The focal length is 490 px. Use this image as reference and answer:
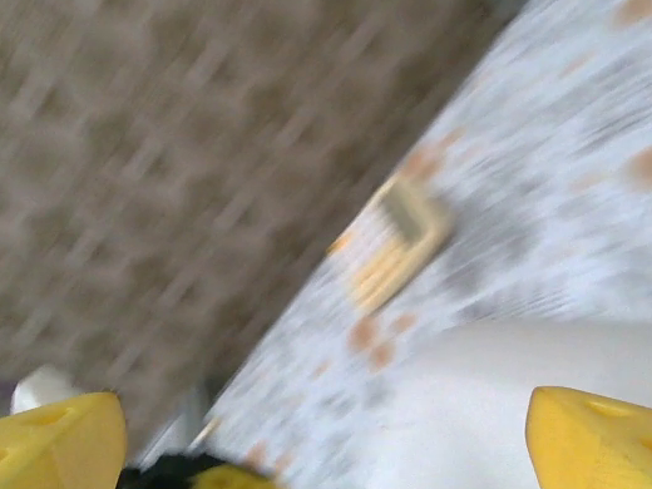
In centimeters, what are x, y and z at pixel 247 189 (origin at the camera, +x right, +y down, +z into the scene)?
(-10.5, -7.3, 65.4)

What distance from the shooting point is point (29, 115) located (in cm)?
53.2

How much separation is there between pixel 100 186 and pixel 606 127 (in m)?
0.545

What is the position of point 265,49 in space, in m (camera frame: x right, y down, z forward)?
(-0.073, -0.234, 0.578)

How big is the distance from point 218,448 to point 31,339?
0.292m

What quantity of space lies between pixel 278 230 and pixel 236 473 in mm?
467

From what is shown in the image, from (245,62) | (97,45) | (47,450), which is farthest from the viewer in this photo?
(245,62)

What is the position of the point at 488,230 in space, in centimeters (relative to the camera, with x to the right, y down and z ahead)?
(15.1, -1.4, 45.8)

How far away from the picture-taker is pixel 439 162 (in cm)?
55.9

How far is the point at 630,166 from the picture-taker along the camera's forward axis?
0.376 metres

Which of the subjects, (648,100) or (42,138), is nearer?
(648,100)

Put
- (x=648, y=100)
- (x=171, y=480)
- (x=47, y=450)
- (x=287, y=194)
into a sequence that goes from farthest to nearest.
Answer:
(x=287, y=194) > (x=648, y=100) > (x=171, y=480) > (x=47, y=450)

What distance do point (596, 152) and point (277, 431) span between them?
1.419 feet

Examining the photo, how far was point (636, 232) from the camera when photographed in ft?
1.148

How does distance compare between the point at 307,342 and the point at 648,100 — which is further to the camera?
the point at 307,342

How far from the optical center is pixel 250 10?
0.553 metres

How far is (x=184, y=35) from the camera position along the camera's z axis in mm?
544

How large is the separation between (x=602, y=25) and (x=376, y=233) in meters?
0.301

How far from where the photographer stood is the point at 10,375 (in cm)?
67.0

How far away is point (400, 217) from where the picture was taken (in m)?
0.529

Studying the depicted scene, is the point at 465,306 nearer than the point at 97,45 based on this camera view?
Yes

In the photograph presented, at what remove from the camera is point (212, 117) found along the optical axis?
596mm

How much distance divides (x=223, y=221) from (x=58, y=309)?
24.9 cm
